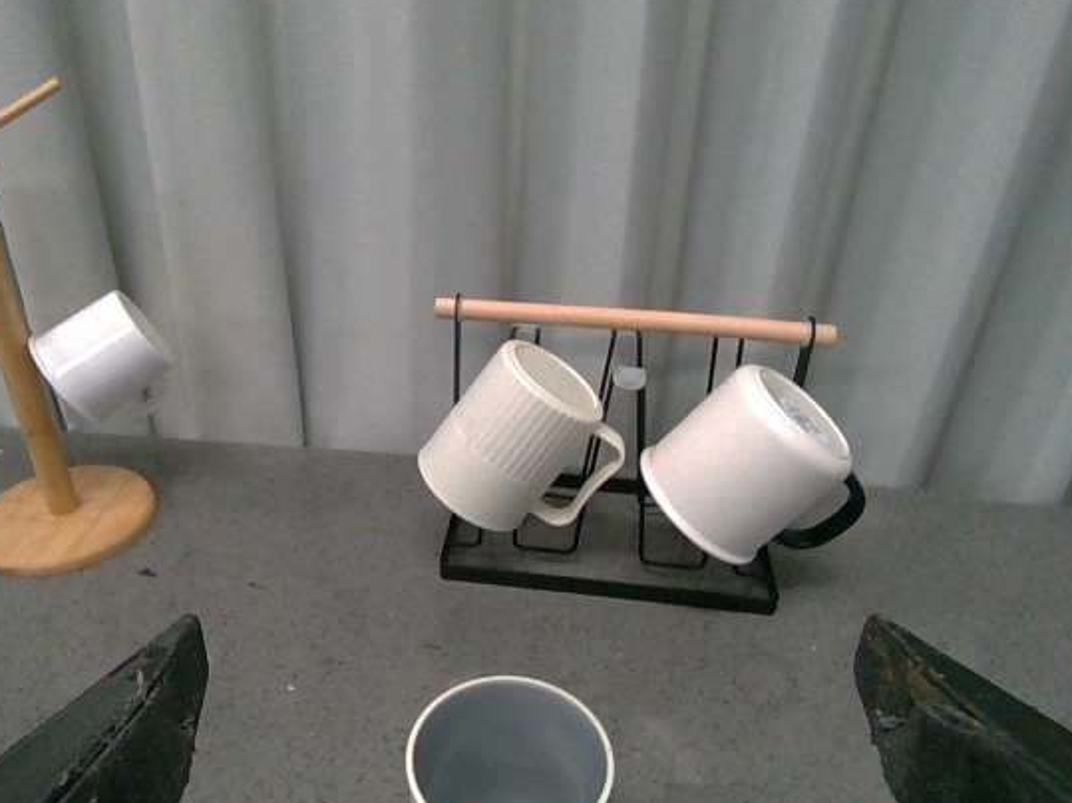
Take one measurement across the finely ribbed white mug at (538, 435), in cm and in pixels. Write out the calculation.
Real span ≈ 11.4 cm
Endpoints: (470, 524), (582, 379)
Span in pixels = √((582 - 470)² + (524 - 379)²) = 183 px
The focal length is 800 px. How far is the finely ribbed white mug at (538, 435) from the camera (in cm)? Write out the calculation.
Depth = focal length · real span / span in pixels = 800 · 11.4 / 183 = 49.8 cm
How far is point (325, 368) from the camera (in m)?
0.68
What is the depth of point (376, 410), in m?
0.69
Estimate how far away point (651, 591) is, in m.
0.53
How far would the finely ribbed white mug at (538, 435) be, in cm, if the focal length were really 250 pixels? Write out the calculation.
Depth = focal length · real span / span in pixels = 250 · 11.4 / 183 = 15.6 cm
